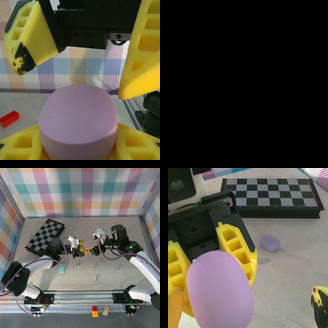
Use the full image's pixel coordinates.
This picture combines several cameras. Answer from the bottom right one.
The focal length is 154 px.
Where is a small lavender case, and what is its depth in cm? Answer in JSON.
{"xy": [270, 243], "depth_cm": 44.3}
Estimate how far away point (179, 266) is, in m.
0.119
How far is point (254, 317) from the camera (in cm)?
35.1
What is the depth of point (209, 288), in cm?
9.5
